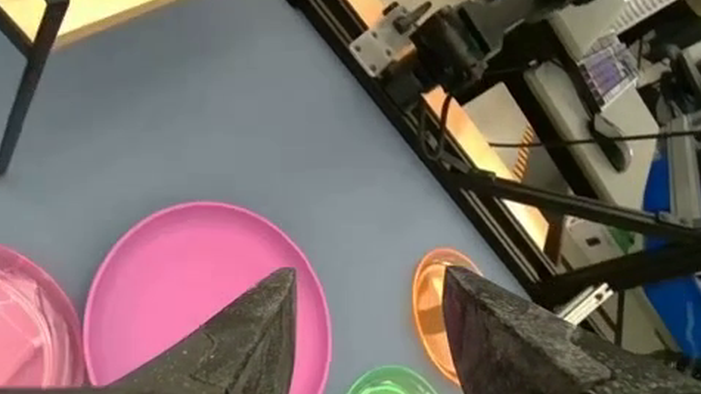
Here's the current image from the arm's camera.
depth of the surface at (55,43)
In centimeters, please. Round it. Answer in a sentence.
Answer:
The surface at (55,43) lies at roughly 22cm from the camera.
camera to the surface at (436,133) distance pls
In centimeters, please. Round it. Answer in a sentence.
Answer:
In this image, the depth of the surface at (436,133) is roughly 64cm.
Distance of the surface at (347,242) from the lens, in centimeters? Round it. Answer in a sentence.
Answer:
Along the camera's viewing axis, the surface at (347,242) is 49cm out.
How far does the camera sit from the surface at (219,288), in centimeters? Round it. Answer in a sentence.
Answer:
Along the camera's viewing axis, the surface at (219,288) is 37cm out.
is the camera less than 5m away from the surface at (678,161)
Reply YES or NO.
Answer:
YES.
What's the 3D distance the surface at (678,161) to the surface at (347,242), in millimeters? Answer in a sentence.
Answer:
The distance separating the surface at (678,161) and the surface at (347,242) is roughly 2497mm.
